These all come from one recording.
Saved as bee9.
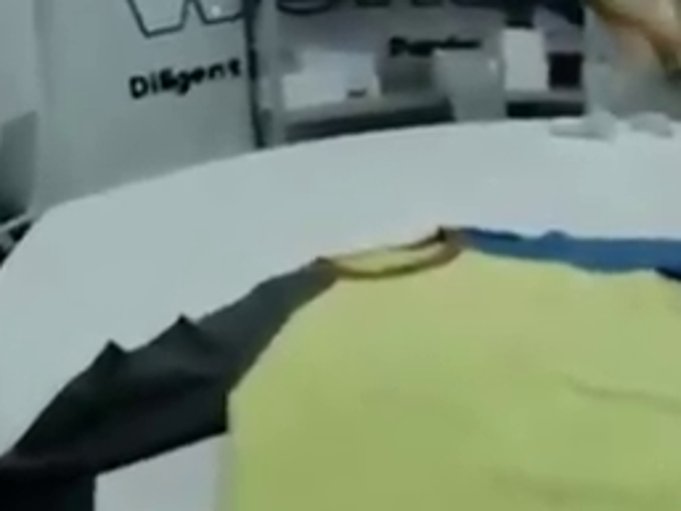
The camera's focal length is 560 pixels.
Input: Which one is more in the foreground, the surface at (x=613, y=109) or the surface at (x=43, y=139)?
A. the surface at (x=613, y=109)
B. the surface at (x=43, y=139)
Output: A
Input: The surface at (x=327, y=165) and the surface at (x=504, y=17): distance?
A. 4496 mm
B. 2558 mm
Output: B
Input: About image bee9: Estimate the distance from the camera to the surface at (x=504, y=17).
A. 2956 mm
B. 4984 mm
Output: A
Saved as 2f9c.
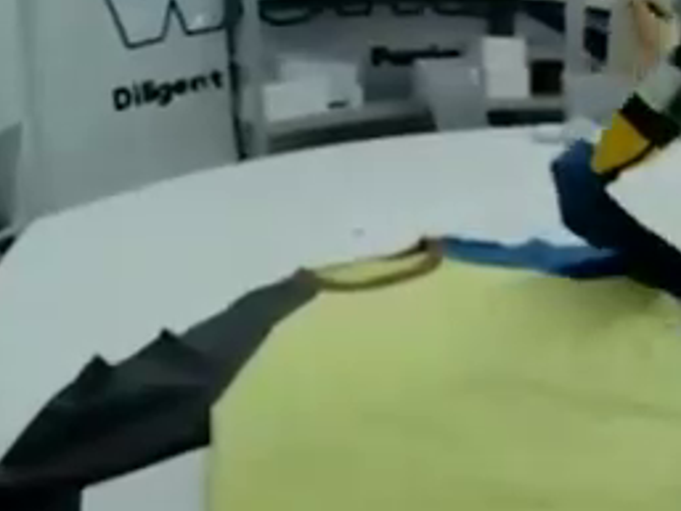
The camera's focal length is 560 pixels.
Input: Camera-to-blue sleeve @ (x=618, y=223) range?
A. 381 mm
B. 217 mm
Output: A
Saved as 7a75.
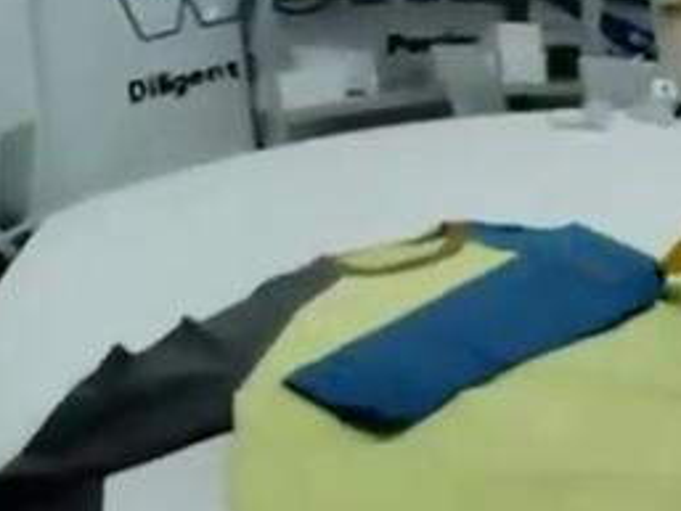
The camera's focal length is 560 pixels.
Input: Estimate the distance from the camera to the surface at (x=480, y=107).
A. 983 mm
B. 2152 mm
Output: B
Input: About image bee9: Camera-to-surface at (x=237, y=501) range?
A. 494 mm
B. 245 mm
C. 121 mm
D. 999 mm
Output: B
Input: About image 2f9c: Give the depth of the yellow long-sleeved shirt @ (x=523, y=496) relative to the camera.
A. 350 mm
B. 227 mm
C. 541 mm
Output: B
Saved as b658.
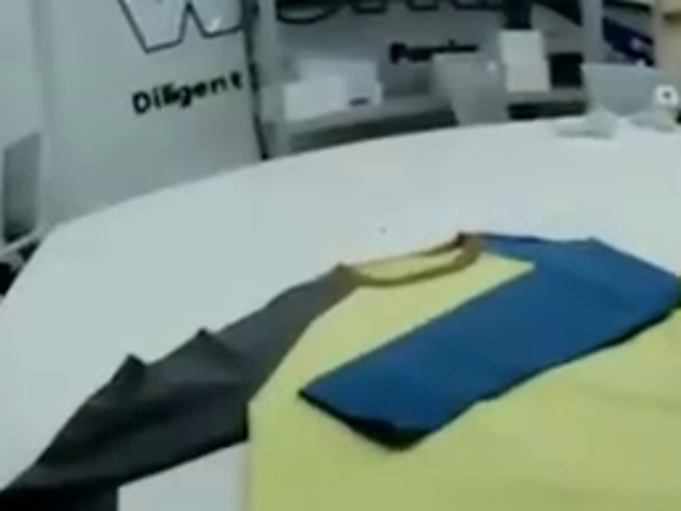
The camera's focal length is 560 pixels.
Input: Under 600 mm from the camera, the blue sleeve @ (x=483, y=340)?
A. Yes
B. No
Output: A
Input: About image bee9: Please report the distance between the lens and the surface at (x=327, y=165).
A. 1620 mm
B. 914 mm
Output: B
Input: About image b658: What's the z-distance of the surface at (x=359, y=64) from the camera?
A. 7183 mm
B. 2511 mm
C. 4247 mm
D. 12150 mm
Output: B
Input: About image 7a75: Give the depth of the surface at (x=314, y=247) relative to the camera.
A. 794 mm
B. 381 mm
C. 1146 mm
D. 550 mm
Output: D
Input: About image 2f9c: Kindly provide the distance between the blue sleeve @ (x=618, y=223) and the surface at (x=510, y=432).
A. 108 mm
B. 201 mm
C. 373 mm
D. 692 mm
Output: B
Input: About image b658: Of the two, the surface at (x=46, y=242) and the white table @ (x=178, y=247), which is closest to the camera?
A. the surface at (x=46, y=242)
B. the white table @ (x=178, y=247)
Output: B
